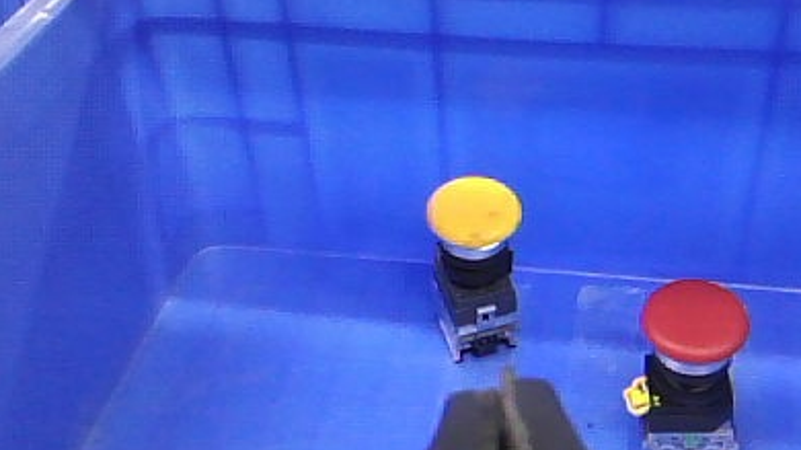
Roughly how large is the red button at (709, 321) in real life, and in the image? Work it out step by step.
Physical span: about 3.8 cm
Edge pixels: (641, 321), (748, 321)
Apparent span = 748 - 641 = 107 px
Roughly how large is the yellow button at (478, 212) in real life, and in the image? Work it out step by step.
Physical span: about 3.8 cm
Edge pixels: (428, 212), (520, 212)
Apparent span = 520 - 428 = 92 px
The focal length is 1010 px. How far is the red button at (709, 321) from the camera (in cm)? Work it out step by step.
Distance from the camera = focal length * physical span / apparent span = 1010 * 3.8 / 107 = 35.9 cm
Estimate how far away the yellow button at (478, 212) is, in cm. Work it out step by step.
Distance from the camera = focal length * physical span / apparent span = 1010 * 3.8 / 92 = 41.7 cm
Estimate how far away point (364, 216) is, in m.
0.487
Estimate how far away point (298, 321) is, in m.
0.474
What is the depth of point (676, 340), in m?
0.361
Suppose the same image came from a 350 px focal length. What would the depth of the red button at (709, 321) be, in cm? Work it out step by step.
Distance from the camera = focal length * physical span / apparent span = 350 * 3.8 / 107 = 12.4 cm
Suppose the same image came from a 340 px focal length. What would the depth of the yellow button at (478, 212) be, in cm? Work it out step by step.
Distance from the camera = focal length * physical span / apparent span = 340 * 3.8 / 92 = 14.0 cm
